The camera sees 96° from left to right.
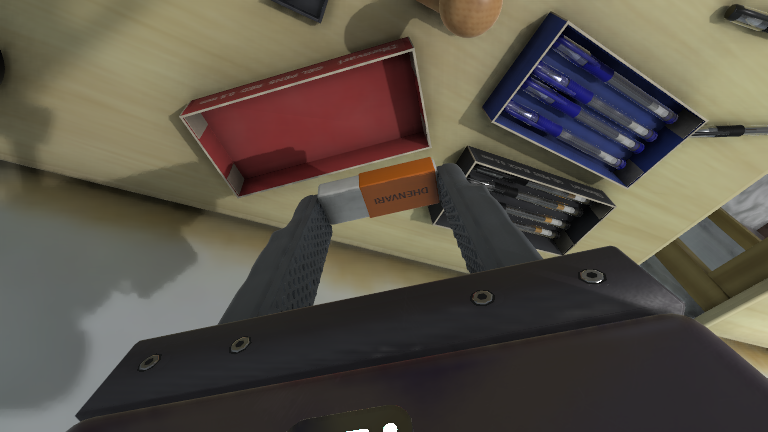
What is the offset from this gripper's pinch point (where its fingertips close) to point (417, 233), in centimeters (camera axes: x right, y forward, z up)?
(3.8, 19.5, -2.8)

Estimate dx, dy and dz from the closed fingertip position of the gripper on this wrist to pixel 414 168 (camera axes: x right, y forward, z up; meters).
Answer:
(0.016, -0.013, 0.015)

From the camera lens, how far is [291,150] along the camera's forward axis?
0.968 ft

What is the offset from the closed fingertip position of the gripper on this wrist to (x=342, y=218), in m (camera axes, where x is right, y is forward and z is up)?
(-0.021, 0.000, -0.010)

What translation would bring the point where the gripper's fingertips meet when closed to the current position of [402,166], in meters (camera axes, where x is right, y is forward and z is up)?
(0.010, -0.010, 0.017)

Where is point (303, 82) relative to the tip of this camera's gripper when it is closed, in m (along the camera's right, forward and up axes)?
(-0.053, 0.048, 0.082)

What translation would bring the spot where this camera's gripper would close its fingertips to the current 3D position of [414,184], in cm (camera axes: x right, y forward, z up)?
(1.6, -1.2, 0.7)

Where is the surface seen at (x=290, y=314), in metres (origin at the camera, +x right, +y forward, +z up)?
(-0.021, 0.077, -0.022)

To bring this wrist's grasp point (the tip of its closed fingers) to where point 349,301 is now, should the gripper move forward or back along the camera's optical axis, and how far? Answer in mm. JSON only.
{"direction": "back", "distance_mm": 109}

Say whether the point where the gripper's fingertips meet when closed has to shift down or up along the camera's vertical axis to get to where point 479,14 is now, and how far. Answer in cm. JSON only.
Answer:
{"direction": "up", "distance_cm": 9.0}

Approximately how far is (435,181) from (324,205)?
0.190ft

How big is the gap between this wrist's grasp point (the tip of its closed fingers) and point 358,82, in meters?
0.121

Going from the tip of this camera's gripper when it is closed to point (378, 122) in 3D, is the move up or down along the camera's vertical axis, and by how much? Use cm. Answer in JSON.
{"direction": "up", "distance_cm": 6.9}

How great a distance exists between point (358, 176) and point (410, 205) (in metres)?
0.031

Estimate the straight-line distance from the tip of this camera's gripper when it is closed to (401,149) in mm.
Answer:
109

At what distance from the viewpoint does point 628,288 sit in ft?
0.199

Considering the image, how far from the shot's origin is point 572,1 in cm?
23.9

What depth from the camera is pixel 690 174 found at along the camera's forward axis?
1.178 ft

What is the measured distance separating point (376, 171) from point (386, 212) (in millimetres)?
23

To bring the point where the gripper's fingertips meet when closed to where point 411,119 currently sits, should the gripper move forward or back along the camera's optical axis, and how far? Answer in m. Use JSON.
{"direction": "forward", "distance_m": 0.100}
